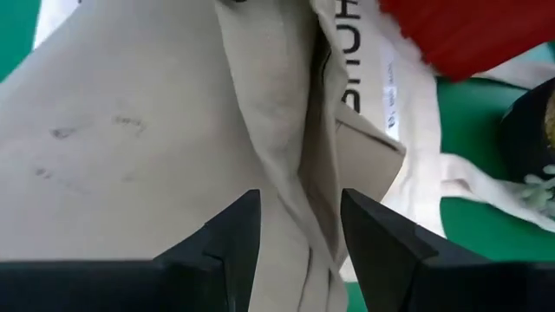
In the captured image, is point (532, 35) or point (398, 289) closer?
point (398, 289)

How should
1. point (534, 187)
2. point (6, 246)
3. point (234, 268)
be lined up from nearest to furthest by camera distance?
point (234, 268), point (6, 246), point (534, 187)

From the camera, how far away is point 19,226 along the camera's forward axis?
174 millimetres

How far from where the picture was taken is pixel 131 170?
0.188 metres

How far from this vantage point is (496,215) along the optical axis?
264 mm

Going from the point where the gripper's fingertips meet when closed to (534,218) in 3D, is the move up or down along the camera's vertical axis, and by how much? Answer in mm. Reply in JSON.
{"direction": "down", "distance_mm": 38}

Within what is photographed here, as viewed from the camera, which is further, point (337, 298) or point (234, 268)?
point (337, 298)

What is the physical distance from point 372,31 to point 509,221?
22.3 cm

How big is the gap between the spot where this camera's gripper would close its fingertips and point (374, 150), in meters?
0.101

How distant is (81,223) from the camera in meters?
0.178

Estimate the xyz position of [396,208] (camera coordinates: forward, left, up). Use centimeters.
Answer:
(24.1, -10.1, -4.5)

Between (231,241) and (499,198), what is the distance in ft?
0.948

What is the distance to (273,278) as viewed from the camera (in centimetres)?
18.0

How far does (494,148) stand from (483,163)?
0.021 meters

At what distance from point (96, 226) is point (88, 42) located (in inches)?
5.22

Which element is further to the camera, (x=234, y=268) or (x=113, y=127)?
(x=113, y=127)

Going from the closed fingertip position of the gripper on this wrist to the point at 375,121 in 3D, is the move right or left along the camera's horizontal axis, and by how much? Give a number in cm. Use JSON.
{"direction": "right", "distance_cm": 7.6}

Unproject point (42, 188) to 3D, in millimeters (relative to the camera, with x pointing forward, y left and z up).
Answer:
(180, 153, -21)

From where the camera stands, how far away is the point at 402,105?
10.10 inches

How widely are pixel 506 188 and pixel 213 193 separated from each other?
269 millimetres

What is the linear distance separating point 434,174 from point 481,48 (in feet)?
0.357

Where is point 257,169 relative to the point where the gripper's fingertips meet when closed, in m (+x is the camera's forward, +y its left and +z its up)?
(0.085, 0.025, 0.010)

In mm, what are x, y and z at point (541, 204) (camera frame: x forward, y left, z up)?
(239, -226, -41)

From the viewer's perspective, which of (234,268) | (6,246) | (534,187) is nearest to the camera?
(234,268)

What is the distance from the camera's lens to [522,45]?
20.0cm

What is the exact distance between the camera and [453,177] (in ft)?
0.828

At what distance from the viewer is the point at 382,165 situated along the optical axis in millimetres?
190
